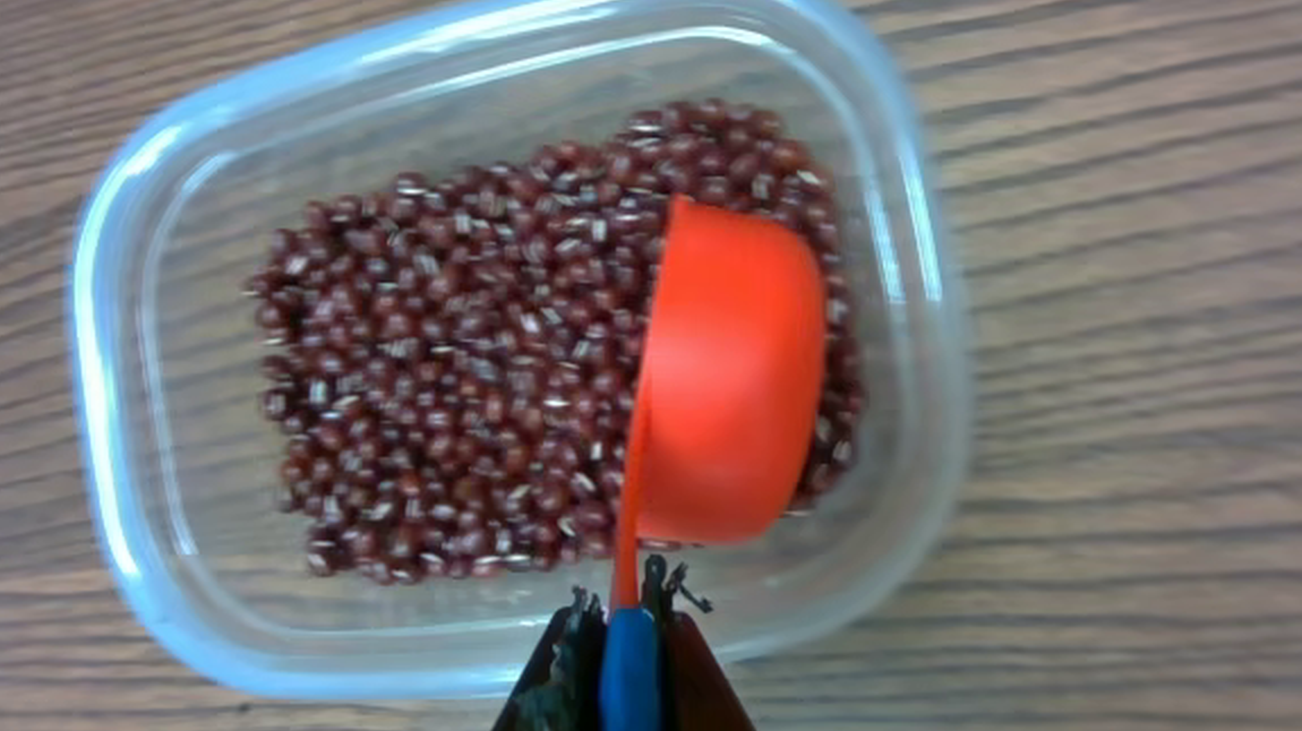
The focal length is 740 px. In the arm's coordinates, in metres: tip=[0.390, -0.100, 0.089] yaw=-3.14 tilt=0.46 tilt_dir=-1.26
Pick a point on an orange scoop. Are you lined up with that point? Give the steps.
Orange scoop: at (684, 503)
Where the gripper would land: (702, 519)
Gap right in the picture ≈ 0.002 m
Gap up in the picture ≈ 0.014 m
Picture right, in the arm's axes = (cos(yaw), sin(yaw)) = (cos(-3.14), sin(-3.14)) = (-1.000, -0.002)
Picture up, in the arm's axes = (-sin(yaw), cos(yaw)) = (0.002, -1.000)
Move = gap right · picture right + gap up · picture up = 0.002 · (-1.000, -0.002) + 0.014 · (0.002, -1.000) = (-0.002, -0.014) m
Goal = tip + move = (0.390, -0.100) + (-0.002, -0.014) = (0.388, -0.114) m
Length of the move = √((-0.002)² + (-0.014)²) = 0.014 m
Lined up (within 0.02 m)? 0.014 < 0.02, so yes
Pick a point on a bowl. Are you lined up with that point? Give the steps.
Bowl: at (458, 628)
Where the gripper would land: (702, 519)
Gap right in the picture ≈ -0.067 m
Gap up in the picture ≈ -0.033 m
Picture right, in the arm's axes = (cos(yaw), sin(yaw)) = (cos(-3.14), sin(-3.14)) = (-1.000, -0.002)
Picture up, in the arm's axes = (-sin(yaw), cos(yaw)) = (0.002, -1.000)
Move = gap right · picture right + gap up · picture up = -0.067 · (-1.000, -0.002) + (-0.033) · (0.002, -1.000) = (0.067, 0.033) m
Goal = tip + move = (0.390, -0.100) + (0.067, 0.033) = (0.457, -0.067) m
Length of the move = √(0.067² + 0.033²) = 0.075 m
Lined up (within 0.02 m)? 0.075 ≥ 0.02, so no
